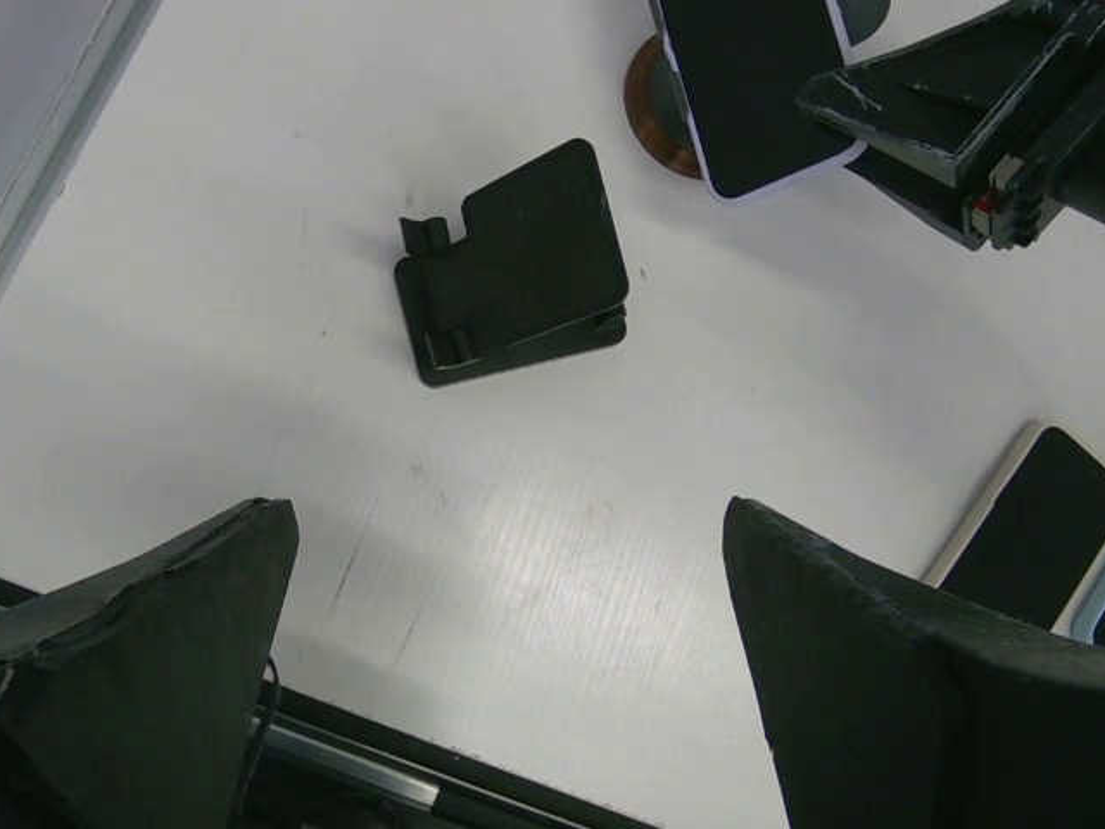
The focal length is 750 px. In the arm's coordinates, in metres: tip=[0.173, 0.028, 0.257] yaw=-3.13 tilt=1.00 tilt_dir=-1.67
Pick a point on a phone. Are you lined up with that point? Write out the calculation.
Phone: at (1033, 534)
Going straight down, the gripper lands at: (433, 513)
Offset right in the picture ~ 0.344 m
Offset up in the picture ~ -0.013 m
Picture right, in the arm's axes = (cos(yaw), sin(yaw)) = (cos(-3.13), sin(-3.13)) = (-1.000, -0.012)
Picture up, in the arm's axes = (-sin(yaw), cos(yaw)) = (0.012, -1.000)
Move = offset right * picture right + offset up * picture up = 0.344 * (-1.000, -0.012) + (-0.013) * (0.012, -1.000) = (-0.344, 0.009) m
Goal = tip + move = (0.173, 0.028) + (-0.344, 0.009) = (-0.171, 0.037) m
Distance to move = sqrt((-0.344)**2 + 0.009**2) = 0.344 m
Lined up (within 0.02 m)? 0.344 >= 0.02, so no
